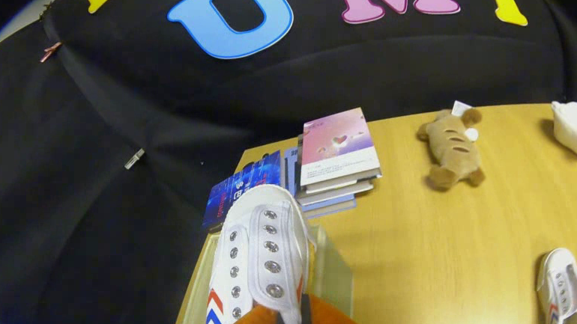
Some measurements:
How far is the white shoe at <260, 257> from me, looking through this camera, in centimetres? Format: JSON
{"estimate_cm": 13.7}

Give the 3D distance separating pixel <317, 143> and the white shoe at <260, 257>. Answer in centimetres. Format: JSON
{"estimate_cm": 44.0}

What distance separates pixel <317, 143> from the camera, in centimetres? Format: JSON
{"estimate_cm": 55.4}

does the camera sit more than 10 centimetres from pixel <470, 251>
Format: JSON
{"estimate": true}

